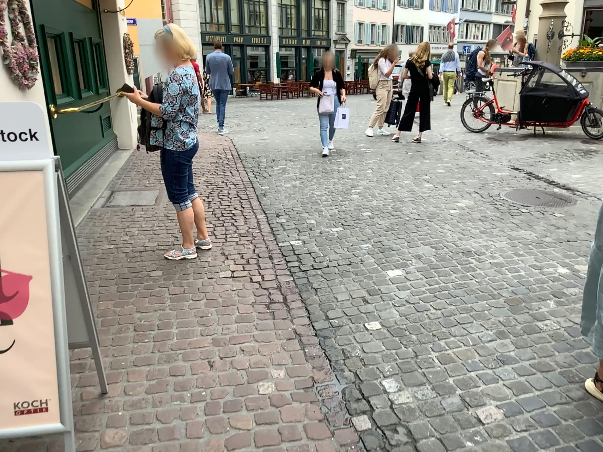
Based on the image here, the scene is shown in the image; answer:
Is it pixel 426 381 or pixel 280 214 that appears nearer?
pixel 426 381

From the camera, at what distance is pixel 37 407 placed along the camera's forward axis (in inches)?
65.0

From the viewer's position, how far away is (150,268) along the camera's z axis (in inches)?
146

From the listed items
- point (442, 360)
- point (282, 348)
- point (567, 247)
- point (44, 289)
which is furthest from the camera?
point (567, 247)

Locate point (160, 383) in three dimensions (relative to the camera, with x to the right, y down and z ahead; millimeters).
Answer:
(-638, 738, 2357)

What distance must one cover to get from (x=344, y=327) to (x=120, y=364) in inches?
47.8

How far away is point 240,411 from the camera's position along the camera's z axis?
219 cm

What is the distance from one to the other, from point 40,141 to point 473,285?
2.63m

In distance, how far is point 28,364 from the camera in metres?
1.64

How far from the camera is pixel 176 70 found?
3.44m

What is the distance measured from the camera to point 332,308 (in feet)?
10.2

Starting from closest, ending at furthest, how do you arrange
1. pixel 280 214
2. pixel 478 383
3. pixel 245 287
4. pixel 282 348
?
pixel 478 383 < pixel 282 348 < pixel 245 287 < pixel 280 214

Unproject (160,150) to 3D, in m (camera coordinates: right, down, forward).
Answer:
(-1.01, -0.56, 3.72)

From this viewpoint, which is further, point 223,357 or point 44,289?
point 223,357

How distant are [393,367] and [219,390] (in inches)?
33.5

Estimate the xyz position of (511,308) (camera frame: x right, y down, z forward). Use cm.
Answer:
(125, 48, 293)

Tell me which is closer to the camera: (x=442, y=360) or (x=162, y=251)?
(x=442, y=360)

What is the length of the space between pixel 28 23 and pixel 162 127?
1099 millimetres

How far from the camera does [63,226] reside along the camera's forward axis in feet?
5.74

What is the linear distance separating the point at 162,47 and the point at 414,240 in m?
2.39

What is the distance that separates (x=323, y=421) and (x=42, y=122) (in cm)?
158

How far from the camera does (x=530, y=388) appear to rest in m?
2.24

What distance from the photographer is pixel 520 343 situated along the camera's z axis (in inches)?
101
